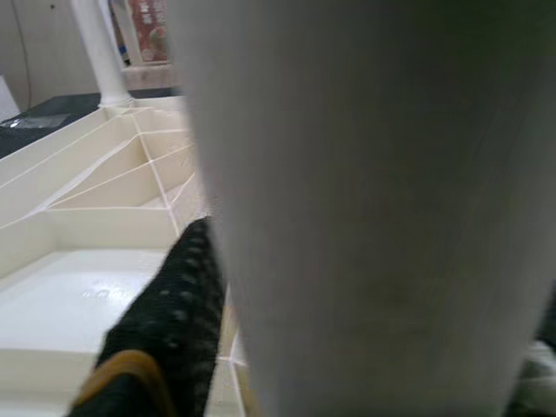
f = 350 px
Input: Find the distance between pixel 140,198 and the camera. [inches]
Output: 10.2 inches.
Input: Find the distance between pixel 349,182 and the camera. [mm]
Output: 52 millimeters.
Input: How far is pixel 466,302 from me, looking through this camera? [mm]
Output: 62 millimeters.
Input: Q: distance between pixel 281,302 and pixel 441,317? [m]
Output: 0.029 meters.
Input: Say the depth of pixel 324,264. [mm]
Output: 60 millimeters.
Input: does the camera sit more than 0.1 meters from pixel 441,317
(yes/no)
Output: No.
